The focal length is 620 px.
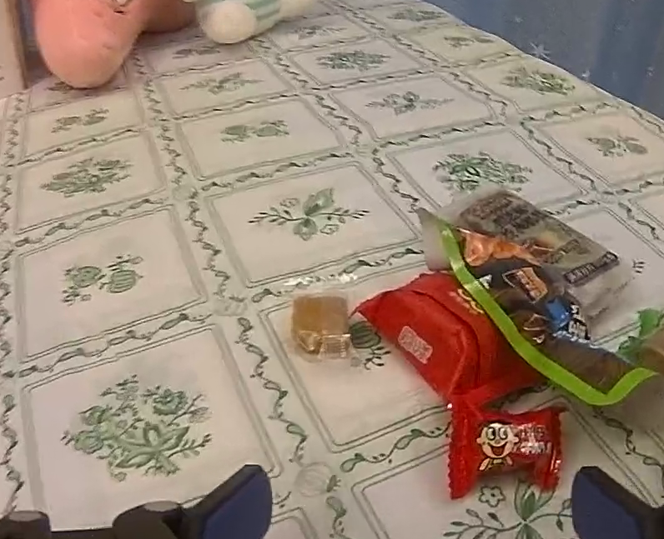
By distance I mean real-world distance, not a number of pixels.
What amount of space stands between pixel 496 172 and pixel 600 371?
0.182 meters

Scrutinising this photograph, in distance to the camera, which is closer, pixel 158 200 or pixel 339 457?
pixel 339 457

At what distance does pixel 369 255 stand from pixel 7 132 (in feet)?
0.953

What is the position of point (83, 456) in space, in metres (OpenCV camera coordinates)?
(-0.088, 0.062, 0.197)

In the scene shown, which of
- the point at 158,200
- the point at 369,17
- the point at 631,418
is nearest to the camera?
the point at 631,418

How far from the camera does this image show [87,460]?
0.196m

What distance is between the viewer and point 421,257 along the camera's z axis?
0.897 feet

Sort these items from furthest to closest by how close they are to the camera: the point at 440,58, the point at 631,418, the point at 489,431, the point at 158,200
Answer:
the point at 440,58 → the point at 158,200 → the point at 631,418 → the point at 489,431

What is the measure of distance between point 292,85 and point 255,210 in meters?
0.149

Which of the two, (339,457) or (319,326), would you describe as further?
(319,326)

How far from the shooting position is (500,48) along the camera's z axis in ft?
1.512

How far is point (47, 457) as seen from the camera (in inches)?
7.72

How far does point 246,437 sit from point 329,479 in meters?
0.032

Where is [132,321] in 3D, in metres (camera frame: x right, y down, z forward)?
(-0.082, 0.020, 0.246)

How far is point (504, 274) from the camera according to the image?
0.215 meters

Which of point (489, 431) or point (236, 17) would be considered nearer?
point (489, 431)

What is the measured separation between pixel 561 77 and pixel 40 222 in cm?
36.0

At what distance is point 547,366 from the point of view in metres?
0.181

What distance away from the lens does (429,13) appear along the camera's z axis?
0.547m

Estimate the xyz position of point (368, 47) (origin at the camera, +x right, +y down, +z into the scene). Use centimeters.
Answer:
(2.5, -17.7, 47.3)

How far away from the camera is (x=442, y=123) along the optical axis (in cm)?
36.7

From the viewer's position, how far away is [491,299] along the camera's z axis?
211mm

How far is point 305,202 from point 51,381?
0.148 meters
